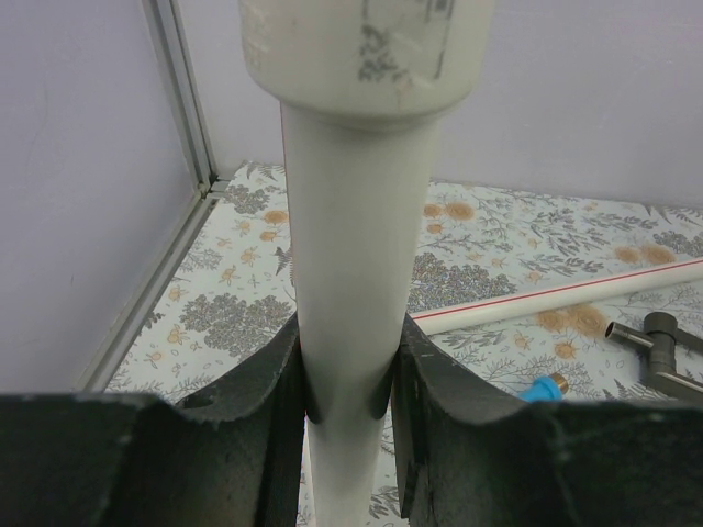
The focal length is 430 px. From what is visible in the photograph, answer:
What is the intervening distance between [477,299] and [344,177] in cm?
44.4

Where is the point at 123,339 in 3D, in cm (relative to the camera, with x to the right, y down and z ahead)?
(-25.3, 8.1, 46.1)

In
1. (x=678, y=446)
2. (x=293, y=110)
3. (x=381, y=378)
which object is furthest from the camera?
(x=381, y=378)

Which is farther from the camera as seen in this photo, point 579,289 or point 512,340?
point 579,289

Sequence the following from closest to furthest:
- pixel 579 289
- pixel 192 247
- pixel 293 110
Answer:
1. pixel 293 110
2. pixel 579 289
3. pixel 192 247

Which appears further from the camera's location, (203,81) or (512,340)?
(203,81)

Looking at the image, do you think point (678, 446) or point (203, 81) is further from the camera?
point (203, 81)

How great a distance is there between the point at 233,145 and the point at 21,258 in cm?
35.0

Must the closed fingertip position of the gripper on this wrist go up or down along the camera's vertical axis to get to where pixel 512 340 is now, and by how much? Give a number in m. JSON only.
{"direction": "down", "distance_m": 0.061}

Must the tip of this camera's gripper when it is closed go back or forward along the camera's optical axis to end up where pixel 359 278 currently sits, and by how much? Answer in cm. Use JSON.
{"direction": "back", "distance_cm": 6.1}

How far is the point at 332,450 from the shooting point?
136mm

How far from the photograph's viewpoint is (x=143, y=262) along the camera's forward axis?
558 millimetres

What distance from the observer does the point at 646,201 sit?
0.633 meters

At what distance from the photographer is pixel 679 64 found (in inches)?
19.90

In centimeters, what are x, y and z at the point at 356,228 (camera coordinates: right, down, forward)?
(0.0, -0.7, 8.0)

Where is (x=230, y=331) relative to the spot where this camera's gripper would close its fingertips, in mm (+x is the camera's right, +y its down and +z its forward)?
(-132, 50, 301)

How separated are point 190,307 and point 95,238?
0.127 metres

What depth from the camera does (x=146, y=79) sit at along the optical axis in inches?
20.42

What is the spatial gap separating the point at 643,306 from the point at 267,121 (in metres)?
0.541

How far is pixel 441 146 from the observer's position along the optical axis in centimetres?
61.7

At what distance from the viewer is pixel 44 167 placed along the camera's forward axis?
1.262 feet

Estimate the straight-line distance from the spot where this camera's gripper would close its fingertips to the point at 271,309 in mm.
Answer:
337

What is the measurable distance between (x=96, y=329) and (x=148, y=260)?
0.121m

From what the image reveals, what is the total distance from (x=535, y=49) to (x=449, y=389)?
1.812 ft

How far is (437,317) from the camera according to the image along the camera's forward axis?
1.481 ft

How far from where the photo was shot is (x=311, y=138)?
0.070 meters

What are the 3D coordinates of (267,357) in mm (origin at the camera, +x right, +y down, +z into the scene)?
(-21, 22, 101)
